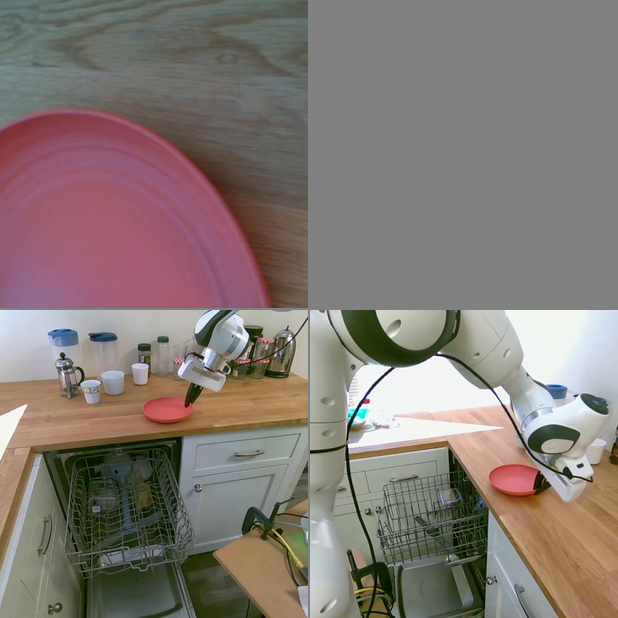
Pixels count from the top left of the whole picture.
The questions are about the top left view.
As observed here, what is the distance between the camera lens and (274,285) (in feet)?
0.625

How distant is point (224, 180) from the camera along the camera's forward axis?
0.677 ft

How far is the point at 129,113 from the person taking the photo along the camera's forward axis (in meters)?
0.239

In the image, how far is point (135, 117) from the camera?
23.7 centimetres
